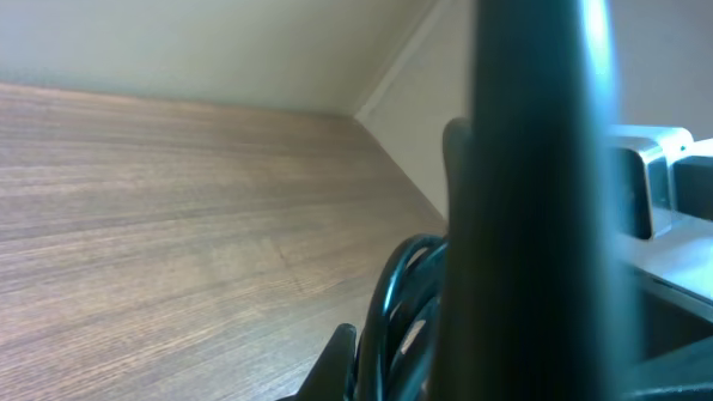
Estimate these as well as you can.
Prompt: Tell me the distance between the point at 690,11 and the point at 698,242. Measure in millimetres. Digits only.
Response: 685

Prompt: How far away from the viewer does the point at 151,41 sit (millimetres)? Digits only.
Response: 552

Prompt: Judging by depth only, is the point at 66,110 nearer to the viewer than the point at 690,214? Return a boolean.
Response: False

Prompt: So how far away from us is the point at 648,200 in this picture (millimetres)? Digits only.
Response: 149

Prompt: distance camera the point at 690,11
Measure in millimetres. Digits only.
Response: 608

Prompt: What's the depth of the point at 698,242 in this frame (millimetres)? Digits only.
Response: 153

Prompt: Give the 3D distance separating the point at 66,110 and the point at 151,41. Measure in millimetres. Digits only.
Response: 147

